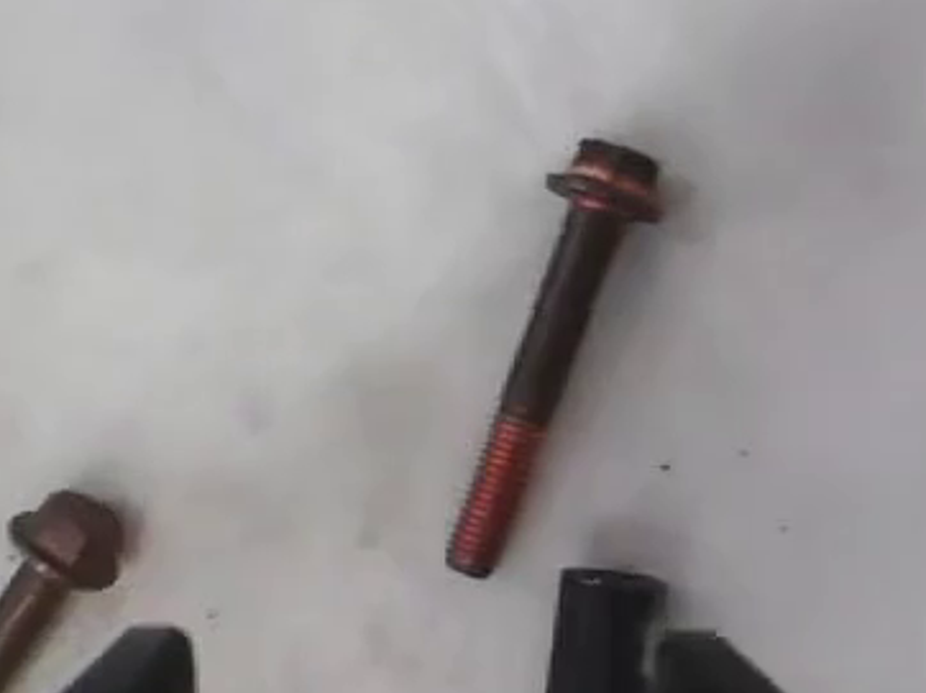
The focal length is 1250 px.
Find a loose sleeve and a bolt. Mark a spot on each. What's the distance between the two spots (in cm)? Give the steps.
Loose sleeve: at (602, 681), depth: about 19.7 cm
Bolt: at (546, 356), depth: about 20.6 cm
Difference across the image: about 5.2 cm
Depth difference = 20.6 - 19.7 = 0.9 cm
Distance = sqrt(difference across the image^2 + depth difference^2) = sqrt(5.2^2 + 0.9^2) = 5.3 cm
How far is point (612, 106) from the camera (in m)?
0.215
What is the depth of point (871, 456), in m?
0.204
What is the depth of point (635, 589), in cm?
19.9
